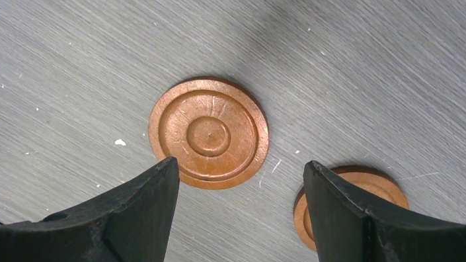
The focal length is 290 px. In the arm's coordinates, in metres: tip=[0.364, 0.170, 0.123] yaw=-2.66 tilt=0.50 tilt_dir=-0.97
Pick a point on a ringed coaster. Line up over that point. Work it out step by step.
Ringed coaster: at (207, 123)
Where the gripper would land: (249, 108)
Gap right in the image ≈ -0.038 m
Gap up in the image ≈ -0.016 m
Image right, in the arm's axes = (cos(yaw), sin(yaw)) = (cos(-2.66), sin(-2.66)) = (-0.886, -0.463)
Image up, in the arm's axes = (-sin(yaw), cos(yaw)) = (0.463, -0.886)
Move = gap right × image right + gap up × image up = -0.038 × (-0.886, -0.463) + (-0.016) × (0.463, -0.886) = (0.026, 0.032) m
Goal = tip + move = (0.364, 0.170) + (0.026, 0.032) = (0.390, 0.202) m
Distance to move = √(0.026² + 0.032²) = 0.041 m
Lined up already (within 0.02 m)? 0.041 ≥ 0.02, so no
